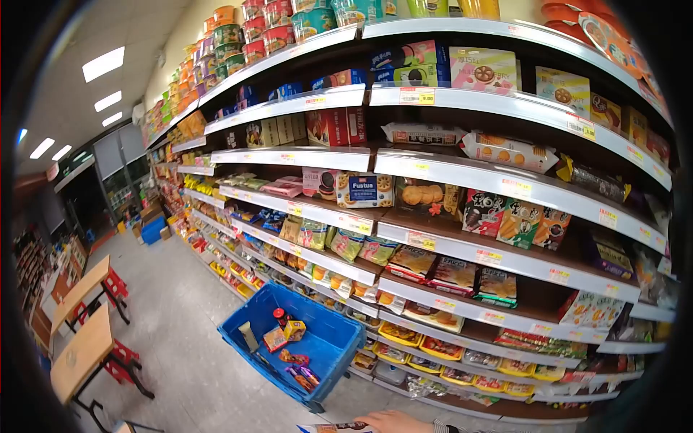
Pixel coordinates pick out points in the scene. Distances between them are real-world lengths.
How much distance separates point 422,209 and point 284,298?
0.866 m

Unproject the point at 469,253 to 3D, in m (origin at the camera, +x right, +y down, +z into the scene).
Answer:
(0.279, 0.068, 0.452)

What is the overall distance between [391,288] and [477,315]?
0.280 metres

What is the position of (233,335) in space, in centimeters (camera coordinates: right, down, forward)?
(-56.8, 55.4, 89.2)

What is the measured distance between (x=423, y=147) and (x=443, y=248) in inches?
10.74

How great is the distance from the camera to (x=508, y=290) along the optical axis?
1.603 ft

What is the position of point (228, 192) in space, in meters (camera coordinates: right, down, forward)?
(-0.567, -0.149, 0.937)

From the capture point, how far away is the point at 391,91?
1.233ft

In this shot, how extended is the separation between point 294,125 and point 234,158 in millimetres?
297

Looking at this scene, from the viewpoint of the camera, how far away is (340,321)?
895mm

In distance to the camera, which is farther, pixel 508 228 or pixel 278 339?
pixel 278 339

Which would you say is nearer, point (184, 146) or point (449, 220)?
point (449, 220)

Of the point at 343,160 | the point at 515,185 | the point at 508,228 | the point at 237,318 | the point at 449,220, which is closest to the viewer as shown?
the point at 515,185

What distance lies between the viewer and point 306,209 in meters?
0.692

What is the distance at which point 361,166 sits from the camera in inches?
23.53

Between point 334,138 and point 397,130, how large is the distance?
0.175 metres

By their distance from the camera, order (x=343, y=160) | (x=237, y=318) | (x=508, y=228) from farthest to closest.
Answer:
(x=237, y=318)
(x=343, y=160)
(x=508, y=228)

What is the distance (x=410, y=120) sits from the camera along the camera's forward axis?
0.655 m

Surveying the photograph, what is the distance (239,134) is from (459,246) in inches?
35.66

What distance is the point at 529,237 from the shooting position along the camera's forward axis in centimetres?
38.4

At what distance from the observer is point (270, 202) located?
2.556 ft

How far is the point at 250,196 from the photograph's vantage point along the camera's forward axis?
0.848 metres

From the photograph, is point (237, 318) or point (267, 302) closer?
point (237, 318)
